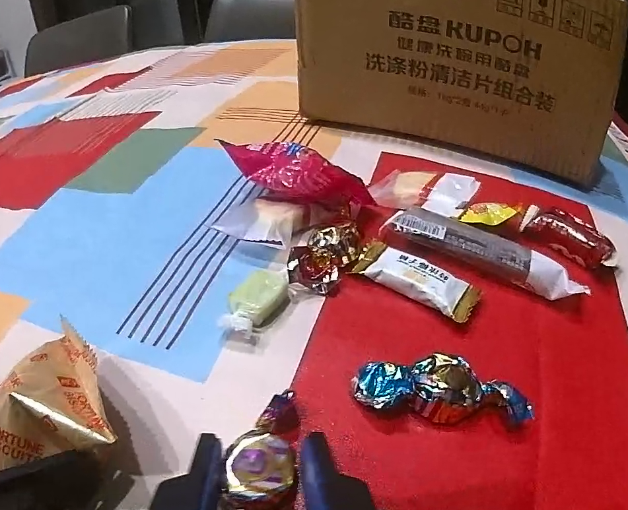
Range to the grey bar @ (480,254)?
(A) 7.0 inches (B) 14.5 inches (C) 30.1 inches (D) 62.4 inches
A
Which is closer to where the photo was taken from, the box @ (453,59) or the blue foil candy @ (444,392)?
(A) the box (B) the blue foil candy
B
What depth does the camera see the red packet @ (569,237) at?
(A) 23.9 inches (B) 13.5 inches (C) 7.6 inches
C
If I'm looking through this camera, how far away is the white bar @ (420,280)?
(A) 3.2 inches (B) 6.6 inches
B
What depth does the camera see the green sweet @ (259,297) at?
(A) 6.3 inches (B) 3.6 inches
A
Work out how far the purple foil candy @ (260,472) is from the camera's viewpoint.
(A) 8.6 inches (B) 4.1 inches (C) 17.9 inches
B
